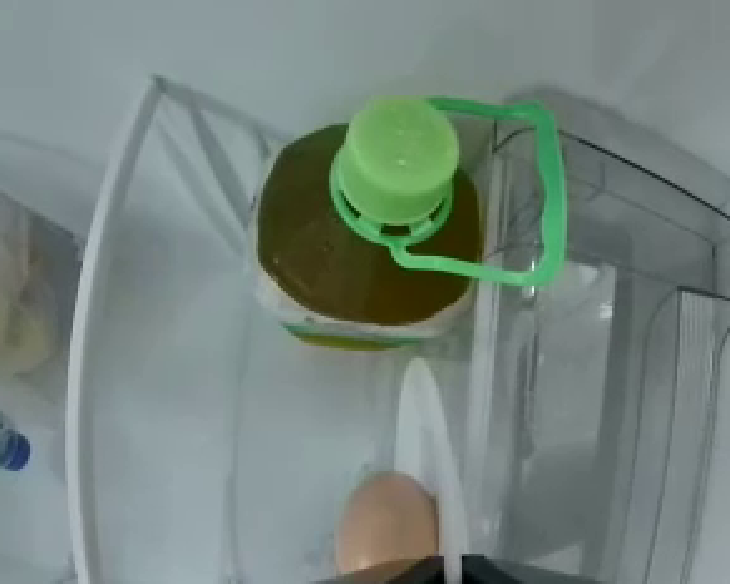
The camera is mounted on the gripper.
### Depth of the surface at (116, 487) from the viewer? No need to be exact.
39cm.

### Locate a green-capped yellow jug with one point.
(380, 224)

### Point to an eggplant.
The camera can't see the eggplant from here.

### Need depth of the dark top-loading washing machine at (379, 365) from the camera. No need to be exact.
I'd need a view that shows the dark top-loading washing machine, and this one doesn't.

